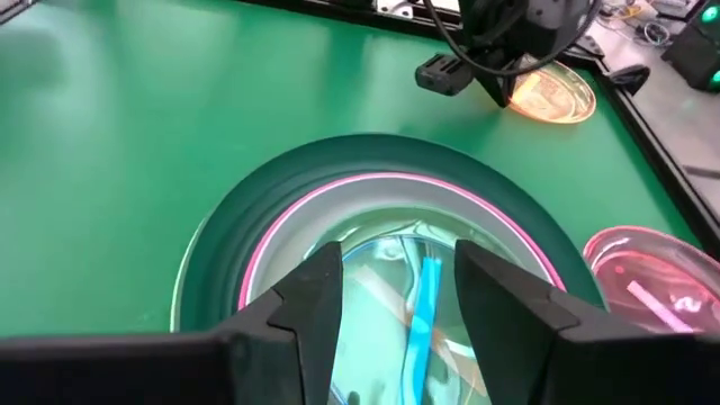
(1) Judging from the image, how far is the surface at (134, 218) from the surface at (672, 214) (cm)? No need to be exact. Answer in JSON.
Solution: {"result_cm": 48}
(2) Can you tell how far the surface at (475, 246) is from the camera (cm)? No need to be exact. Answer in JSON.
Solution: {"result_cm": 10}
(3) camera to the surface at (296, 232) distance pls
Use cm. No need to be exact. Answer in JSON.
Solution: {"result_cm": 23}
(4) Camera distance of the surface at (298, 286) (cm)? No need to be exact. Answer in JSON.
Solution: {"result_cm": 7}
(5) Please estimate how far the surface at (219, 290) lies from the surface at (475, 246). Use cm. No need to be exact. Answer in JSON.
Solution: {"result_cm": 15}
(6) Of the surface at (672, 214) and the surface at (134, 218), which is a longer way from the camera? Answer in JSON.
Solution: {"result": "surface at (672, 214)"}
